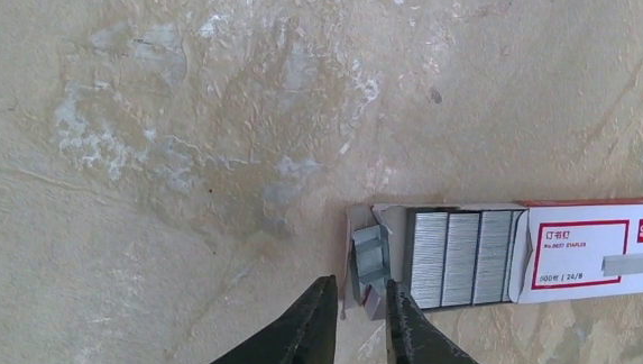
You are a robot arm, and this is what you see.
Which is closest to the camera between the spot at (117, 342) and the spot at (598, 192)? The spot at (117, 342).
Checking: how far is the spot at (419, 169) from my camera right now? 0.169 meters.
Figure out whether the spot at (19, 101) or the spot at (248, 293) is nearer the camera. The spot at (19, 101).
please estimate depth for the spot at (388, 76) 0.161 meters.
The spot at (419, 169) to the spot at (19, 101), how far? 0.120 meters.
